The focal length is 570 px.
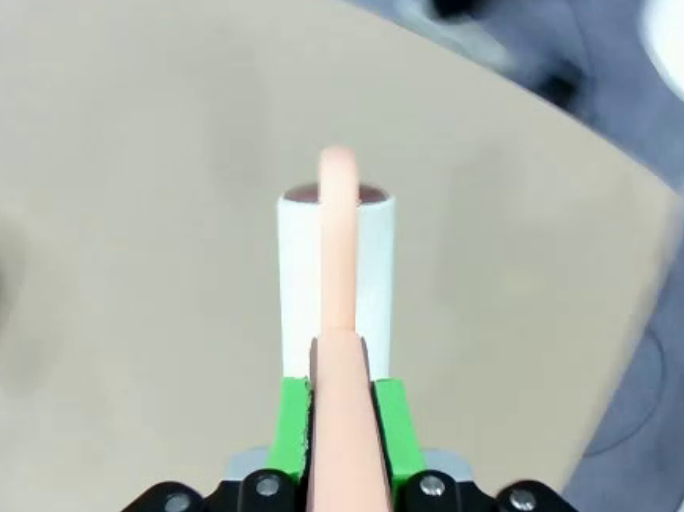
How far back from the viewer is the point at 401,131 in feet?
1.541

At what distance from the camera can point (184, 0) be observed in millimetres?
476

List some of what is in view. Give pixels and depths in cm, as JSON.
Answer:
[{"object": "pink-handled white roller", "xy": [335, 299], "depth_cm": 16.7}]

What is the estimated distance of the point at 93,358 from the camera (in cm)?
44.2

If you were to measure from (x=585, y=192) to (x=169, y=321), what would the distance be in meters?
0.373

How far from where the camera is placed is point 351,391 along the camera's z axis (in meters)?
0.138

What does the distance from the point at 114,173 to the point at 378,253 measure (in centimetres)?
34.3

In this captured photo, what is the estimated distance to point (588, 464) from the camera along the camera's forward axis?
51.54 inches

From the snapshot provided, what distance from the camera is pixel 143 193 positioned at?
458mm

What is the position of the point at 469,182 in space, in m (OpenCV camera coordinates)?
(0.106, -0.062, 0.468)

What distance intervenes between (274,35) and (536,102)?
0.240 meters

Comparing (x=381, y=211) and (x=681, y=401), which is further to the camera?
(x=681, y=401)

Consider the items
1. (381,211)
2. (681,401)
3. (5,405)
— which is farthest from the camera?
(681,401)

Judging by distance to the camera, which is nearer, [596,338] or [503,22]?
[596,338]

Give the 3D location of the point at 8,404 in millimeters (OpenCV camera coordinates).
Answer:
(-296, 129, 434)

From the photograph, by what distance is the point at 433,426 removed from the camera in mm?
447

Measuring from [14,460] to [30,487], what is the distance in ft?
0.091

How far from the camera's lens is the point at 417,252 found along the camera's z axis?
0.460m
